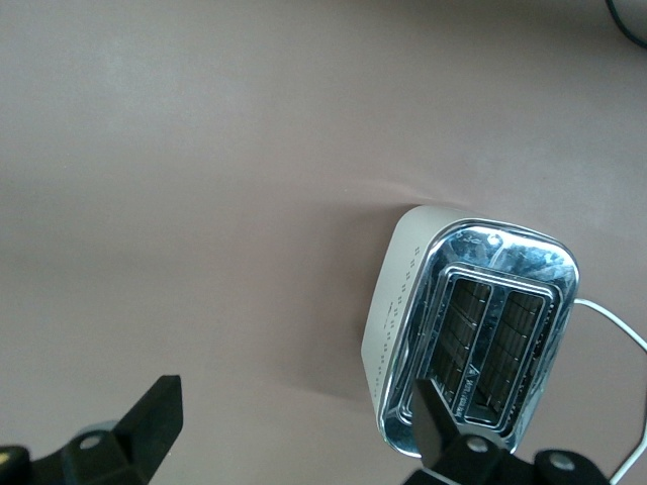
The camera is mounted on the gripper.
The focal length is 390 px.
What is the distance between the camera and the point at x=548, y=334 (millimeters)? Roughly 368 millimeters.
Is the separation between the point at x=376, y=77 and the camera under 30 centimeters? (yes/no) No.
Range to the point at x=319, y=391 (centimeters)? Roughly 57.1 centimeters.
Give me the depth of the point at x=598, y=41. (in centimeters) Roughly 49.3 centimeters.
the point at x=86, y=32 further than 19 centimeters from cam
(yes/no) Yes.
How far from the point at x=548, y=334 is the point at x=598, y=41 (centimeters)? Roughly 39.0 centimeters.
